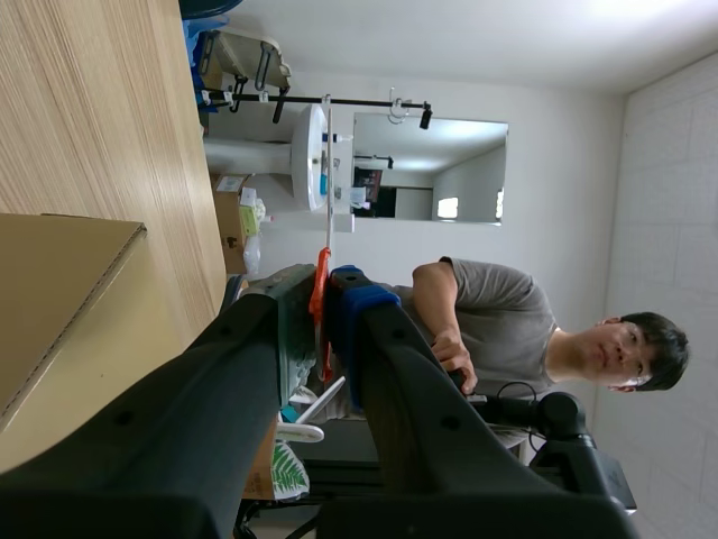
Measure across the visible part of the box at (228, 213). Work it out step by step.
Actual span ~ 49.3 cm
Endpoints: (228, 175), (228, 274)
Span in pixels = 274 - 175 = 99 px
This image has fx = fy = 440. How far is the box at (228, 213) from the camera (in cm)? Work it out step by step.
Depth = focal length * actual span / span in pixels = 440 * 49.3 / 99 = 219.1 cm
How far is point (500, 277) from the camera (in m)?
1.017
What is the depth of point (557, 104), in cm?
248.0
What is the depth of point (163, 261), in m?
0.424
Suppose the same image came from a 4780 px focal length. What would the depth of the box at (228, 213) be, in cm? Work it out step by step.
Depth = focal length * actual span / span in pixels = 4780 * 49.3 / 99 = 2380.3 cm
